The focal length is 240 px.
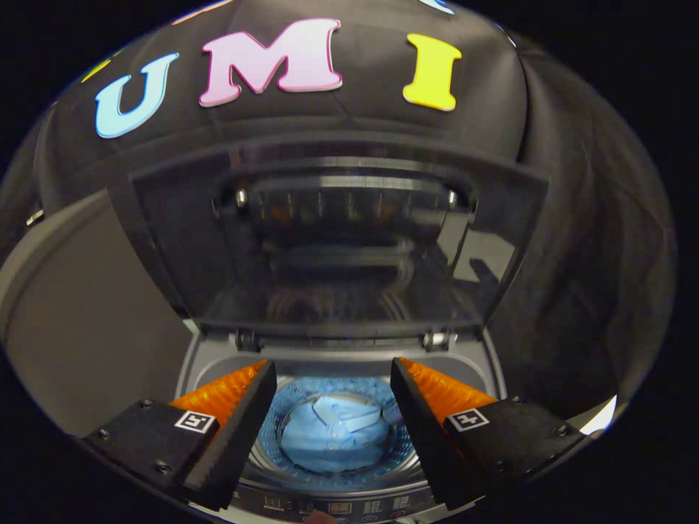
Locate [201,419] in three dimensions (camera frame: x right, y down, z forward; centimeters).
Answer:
(-5.7, 7.1, 5.9)

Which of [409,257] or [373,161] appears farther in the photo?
[409,257]

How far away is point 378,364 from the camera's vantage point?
0.246 meters

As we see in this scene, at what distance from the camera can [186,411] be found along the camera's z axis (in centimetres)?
6.2

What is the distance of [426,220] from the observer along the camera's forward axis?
18.8 cm

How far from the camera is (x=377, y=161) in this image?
0.158m

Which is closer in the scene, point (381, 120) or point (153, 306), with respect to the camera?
point (153, 306)

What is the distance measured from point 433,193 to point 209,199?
0.591 ft

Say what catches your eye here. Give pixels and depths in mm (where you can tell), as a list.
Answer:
- clothes [336,434]
- lid [330,240]: 195 mm

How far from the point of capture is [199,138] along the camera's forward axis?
464 mm

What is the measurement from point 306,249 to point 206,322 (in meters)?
0.167

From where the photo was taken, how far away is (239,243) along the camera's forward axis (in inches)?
7.56

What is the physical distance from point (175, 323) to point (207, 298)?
7.3cm

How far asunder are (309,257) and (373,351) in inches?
5.52

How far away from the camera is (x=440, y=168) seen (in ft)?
0.529

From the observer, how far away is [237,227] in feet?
0.603

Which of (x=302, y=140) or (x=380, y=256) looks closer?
(x=302, y=140)

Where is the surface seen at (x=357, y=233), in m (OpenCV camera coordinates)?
(0.007, -0.027, 0.193)
